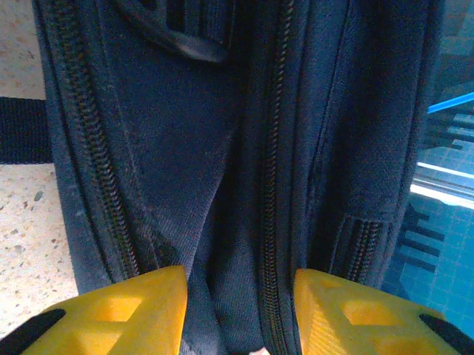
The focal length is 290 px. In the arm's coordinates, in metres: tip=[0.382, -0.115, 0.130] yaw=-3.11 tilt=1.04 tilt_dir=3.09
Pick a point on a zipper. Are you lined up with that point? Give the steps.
Zipper: pixel (64, 21)
Going straight down, the gripper lands at: (197, 261)
Error right in the image: about -0.010 m
Error up in the image: about 0.074 m
Image right, in the arm's axes = (cos(yaw), sin(yaw)) = (cos(-3.11), sin(-3.11)) = (-1.000, -0.032)
Image up, in the arm's axes = (-sin(yaw), cos(yaw)) = (0.032, -1.000)
Move = error right * image right + error up * image up = -0.010 * (-1.000, -0.032) + 0.074 * (0.032, -1.000) = (0.012, -0.074) m
New position = tip + move = (0.382, -0.115) + (0.012, -0.074) = (0.394, -0.189) m
Length of the move = sqrt(0.012^2 + (-0.074)^2) = 0.075 m
Lined up (within 0.02 m)? 0.075 >= 0.02, so no
